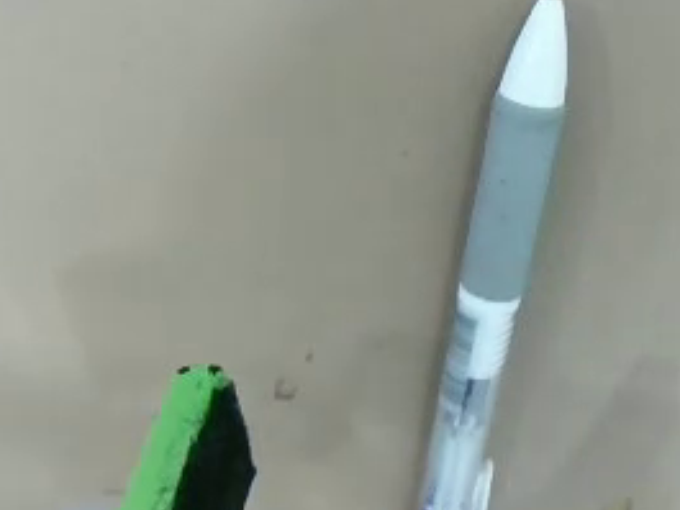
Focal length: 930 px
(1) Given pixel (111, 290) and pixel (26, 24), return the one closer to the camera.
Solution: Pixel (26, 24).
(2) What's the distance to pixel (8, 334) from the camera position? Roughly is fine.
Solution: 0.18 metres.
(3) Tell me the distance from the viewpoint to pixel (34, 114). Roughly is fine.
Solution: 0.15 metres.
